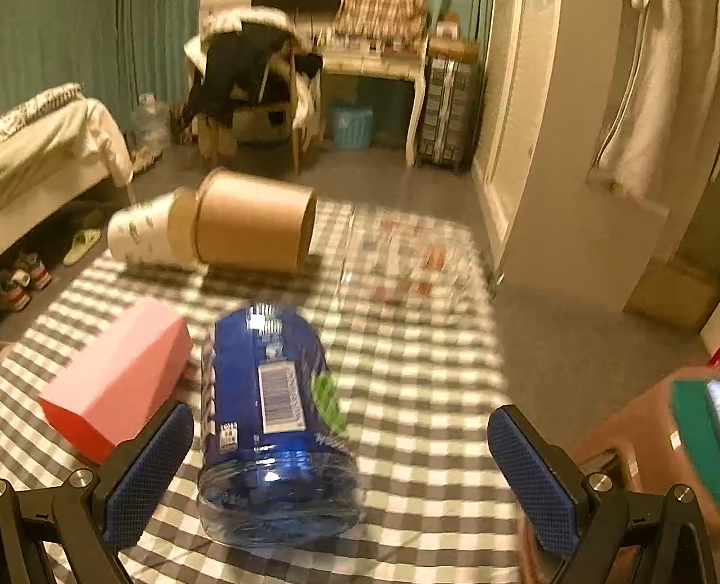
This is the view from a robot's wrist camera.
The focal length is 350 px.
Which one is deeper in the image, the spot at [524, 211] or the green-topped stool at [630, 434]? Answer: the spot at [524, 211]
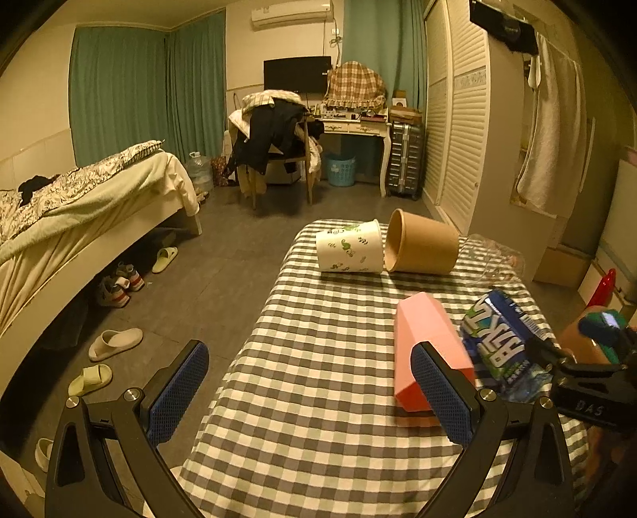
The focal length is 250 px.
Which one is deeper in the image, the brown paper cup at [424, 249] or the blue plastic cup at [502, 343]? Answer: the brown paper cup
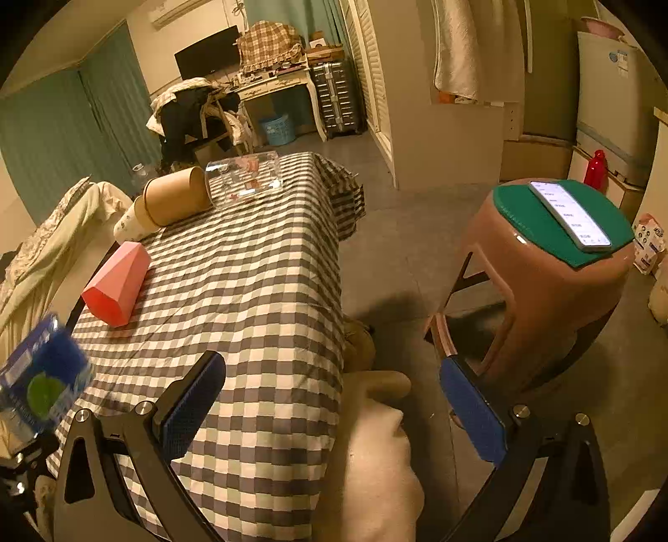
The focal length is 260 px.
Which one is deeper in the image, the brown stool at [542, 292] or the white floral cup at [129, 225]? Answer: the white floral cup
